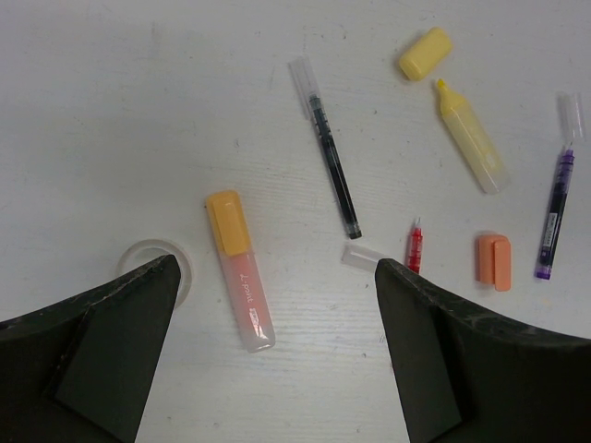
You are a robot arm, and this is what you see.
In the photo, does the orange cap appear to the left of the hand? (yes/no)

No.

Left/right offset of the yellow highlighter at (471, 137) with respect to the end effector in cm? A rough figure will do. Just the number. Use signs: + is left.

-15

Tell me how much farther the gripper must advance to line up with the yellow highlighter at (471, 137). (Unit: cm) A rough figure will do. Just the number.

16

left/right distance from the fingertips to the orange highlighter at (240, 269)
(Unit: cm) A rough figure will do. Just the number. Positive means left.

+3

